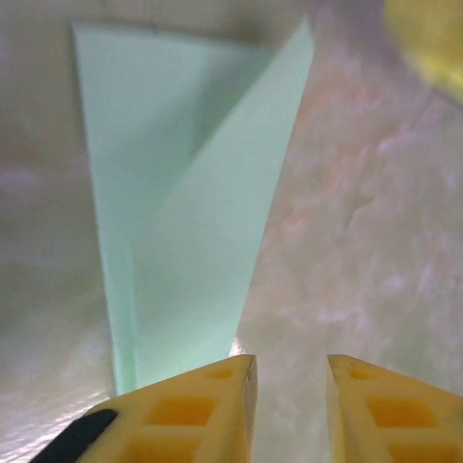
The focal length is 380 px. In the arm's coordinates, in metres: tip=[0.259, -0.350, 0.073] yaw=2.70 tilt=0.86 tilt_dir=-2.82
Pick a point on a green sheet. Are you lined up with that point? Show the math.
Green sheet: pixel (191, 115)
Where the gripper would land if lowered vertically: (187, 314)
Gap right in the image ≈ -0.002 m
Gap up in the image ≈ 0.074 m
Image right, in the arm's axes = (cos(yaw), sin(yaw)) = (cos(2.70), sin(2.70)) = (-0.904, 0.427)
Image up, in the arm's axes = (-sin(yaw), cos(yaw)) = (-0.427, -0.904)
Move = gap right * image right + gap up * image up = -0.002 * (-0.904, 0.427) + 0.074 * (-0.427, -0.904) = (-0.030, -0.068) m
New position = tip + move = (0.259, -0.350) + (-0.030, -0.068) = (0.229, -0.418) m
Length of the move = sqrt((-0.030)^2 + (-0.068)^2) = 0.074 m
Lined up (within 0.02 m)? 0.074 >= 0.02, so no
